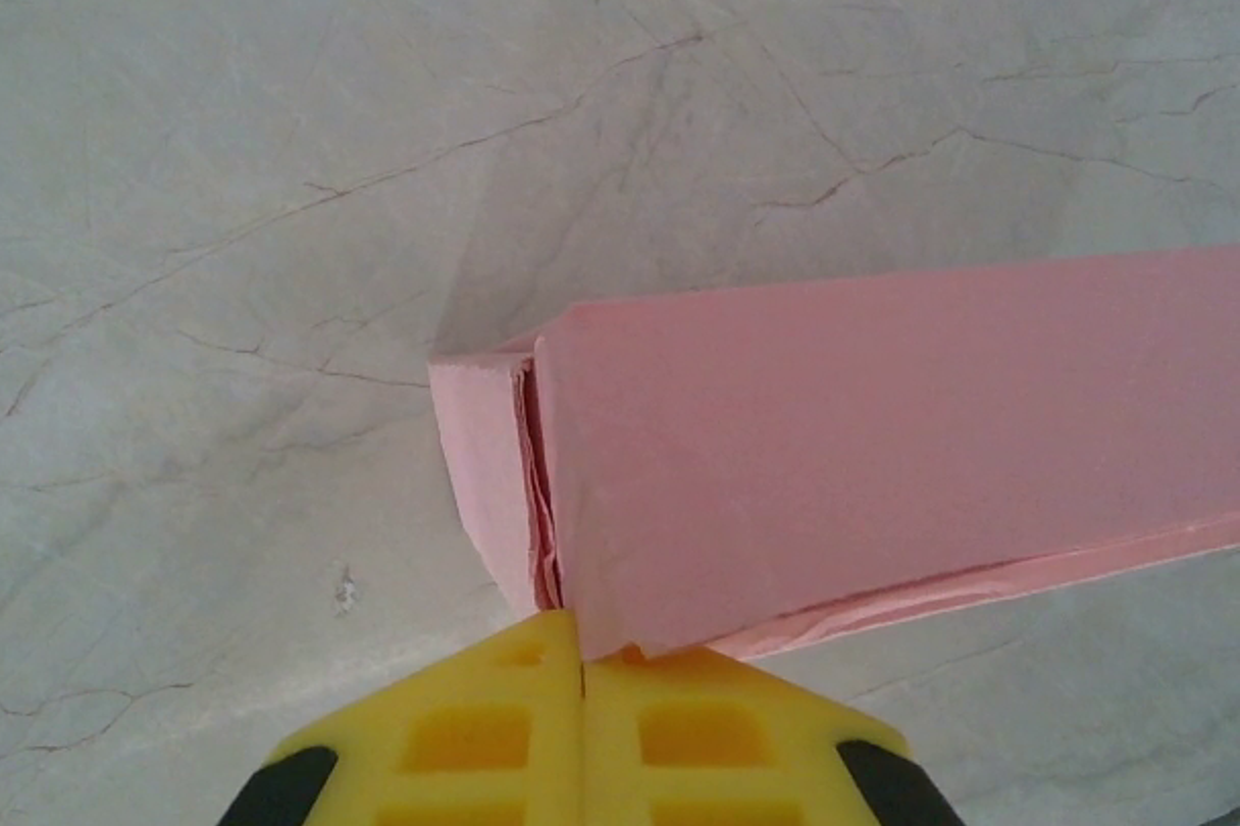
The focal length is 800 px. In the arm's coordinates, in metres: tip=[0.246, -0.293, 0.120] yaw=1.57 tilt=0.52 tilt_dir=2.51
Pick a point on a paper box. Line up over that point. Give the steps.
Paper box: at (743, 470)
Where the gripper would land: (447, 495)
Error right in the image ≈ 0.011 m
Error up in the image ≈ 0.024 m
Image right, in the arm's axes = (cos(yaw), sin(yaw)) = (cos(1.57), sin(1.57)) = (0.001, 1.000)
Image up, in the arm's axes = (-sin(yaw), cos(yaw)) = (-1.000, 0.001)
Move = error right · image right + error up · image up = 0.011 · (0.001, 1.000) + 0.024 · (-1.000, 0.001) = (-0.024, 0.011) m
Target = tip + move = (0.246, -0.293) + (-0.024, 0.011) = (0.222, -0.282) m
Distance to move = √((-0.024)² + 0.011²) = 0.026 m
Lined up before the move (within 0.02 m)? 0.026 ≥ 0.02, so no
